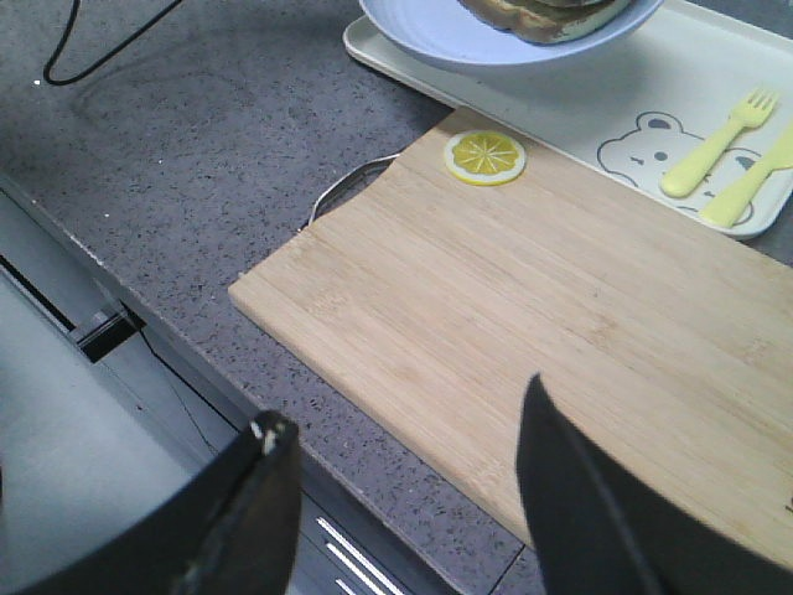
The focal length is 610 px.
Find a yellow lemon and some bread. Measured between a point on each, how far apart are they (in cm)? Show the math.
Yellow lemon: pixel (486, 158), depth ≈ 43.4 cm
Bread: pixel (538, 21), depth ≈ 43.8 cm
Gap in the image plane ≈ 10.4 cm
Depth gap = 43.8 - 43.4 = 0.4 cm
Distance = sqrt(gap in the image plane^2 + depth gap^2) = sqrt(10.4^2 + 0.4^2) = 10.4 cm
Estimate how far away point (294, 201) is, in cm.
43.5
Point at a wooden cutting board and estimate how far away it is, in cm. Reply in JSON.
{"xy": [439, 290], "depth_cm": 36.7}
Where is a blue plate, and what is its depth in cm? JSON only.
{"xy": [439, 31], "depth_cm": 46.6}
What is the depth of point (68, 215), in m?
0.426
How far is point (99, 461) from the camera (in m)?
1.164
